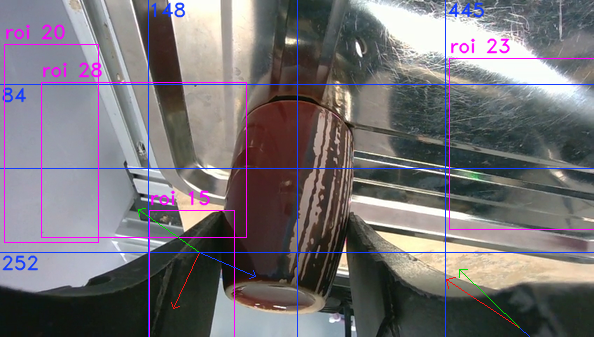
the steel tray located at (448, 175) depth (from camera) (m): 0.185
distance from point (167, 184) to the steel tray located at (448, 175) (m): 0.216
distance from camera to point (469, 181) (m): 0.187
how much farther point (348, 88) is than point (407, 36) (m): 0.021
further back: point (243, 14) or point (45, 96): point (45, 96)
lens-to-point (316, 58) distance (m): 0.132
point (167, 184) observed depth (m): 0.254
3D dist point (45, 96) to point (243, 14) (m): 0.130
